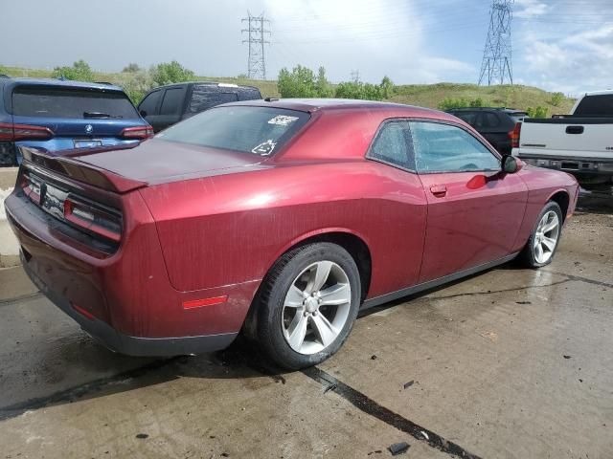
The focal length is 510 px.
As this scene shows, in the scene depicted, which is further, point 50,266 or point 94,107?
point 94,107

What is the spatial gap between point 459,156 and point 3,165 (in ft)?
13.8

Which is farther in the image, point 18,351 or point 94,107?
point 94,107

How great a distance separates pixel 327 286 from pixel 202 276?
91 centimetres

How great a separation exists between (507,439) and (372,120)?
1.99 meters

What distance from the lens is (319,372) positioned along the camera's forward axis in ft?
9.75

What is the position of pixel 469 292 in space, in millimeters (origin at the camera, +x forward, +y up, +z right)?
(4367, -533, 1389)

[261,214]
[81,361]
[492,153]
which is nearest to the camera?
[261,214]

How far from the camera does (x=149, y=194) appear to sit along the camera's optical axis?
7.41 feet

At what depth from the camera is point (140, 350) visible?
2393 mm

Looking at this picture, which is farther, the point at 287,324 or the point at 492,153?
the point at 492,153

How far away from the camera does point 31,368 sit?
9.68 feet

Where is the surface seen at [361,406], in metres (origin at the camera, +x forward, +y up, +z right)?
(2.63, -0.91, 0.28)

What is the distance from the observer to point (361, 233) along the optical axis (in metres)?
3.03

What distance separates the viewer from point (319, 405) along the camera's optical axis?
2631 mm

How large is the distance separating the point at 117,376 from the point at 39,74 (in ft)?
240

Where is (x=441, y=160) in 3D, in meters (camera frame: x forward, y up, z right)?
(3.69, 0.50, 0.97)

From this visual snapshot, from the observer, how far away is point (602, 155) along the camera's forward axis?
24.8 feet

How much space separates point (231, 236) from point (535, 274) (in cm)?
357

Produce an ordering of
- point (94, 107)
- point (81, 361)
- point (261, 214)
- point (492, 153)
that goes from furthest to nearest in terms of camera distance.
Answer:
point (94, 107) > point (492, 153) > point (81, 361) > point (261, 214)

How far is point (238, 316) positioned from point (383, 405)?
88 centimetres

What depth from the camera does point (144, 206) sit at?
2.22 metres

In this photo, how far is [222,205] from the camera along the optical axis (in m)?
2.41
